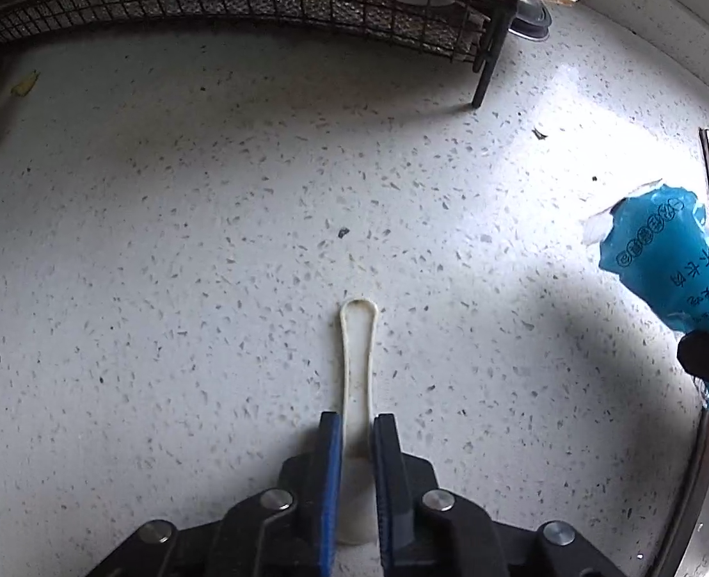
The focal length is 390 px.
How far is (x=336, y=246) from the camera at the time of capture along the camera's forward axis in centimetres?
13.6

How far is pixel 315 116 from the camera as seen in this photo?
0.152 meters

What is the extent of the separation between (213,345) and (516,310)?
0.352 feet

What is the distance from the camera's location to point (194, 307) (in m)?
0.129

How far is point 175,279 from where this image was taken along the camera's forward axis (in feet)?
0.432

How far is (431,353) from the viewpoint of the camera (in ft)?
0.416

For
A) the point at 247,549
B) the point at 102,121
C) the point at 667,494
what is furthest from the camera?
the point at 102,121

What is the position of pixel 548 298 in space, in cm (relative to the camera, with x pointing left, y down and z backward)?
(-7.2, 0.3, -13.3)

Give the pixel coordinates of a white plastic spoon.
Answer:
(357, 353)

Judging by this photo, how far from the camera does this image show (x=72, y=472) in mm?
110

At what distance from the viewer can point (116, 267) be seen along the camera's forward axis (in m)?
0.133

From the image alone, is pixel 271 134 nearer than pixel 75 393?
No

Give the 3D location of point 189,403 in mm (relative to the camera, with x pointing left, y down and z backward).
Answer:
(56, 38, -120)

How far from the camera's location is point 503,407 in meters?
0.122

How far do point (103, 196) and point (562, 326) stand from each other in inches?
7.68

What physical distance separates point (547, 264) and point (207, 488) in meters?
0.148

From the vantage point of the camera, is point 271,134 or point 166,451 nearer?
point 166,451

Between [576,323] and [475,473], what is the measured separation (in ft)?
0.222
